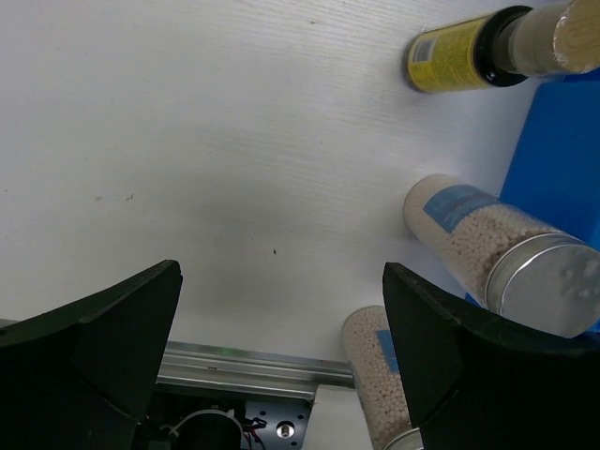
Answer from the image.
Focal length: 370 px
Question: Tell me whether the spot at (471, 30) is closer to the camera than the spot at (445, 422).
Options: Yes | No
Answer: No

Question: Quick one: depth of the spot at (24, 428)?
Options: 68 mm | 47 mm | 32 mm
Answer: 68 mm

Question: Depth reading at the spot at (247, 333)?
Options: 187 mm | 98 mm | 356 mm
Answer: 356 mm

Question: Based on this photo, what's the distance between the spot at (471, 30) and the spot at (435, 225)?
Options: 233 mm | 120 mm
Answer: 120 mm

